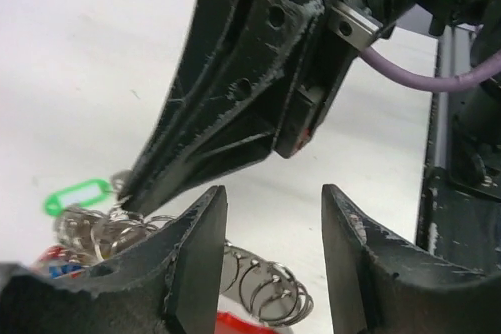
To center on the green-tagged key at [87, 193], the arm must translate left.
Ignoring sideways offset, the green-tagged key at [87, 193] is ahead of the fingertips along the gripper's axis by 8.8 centimeters.
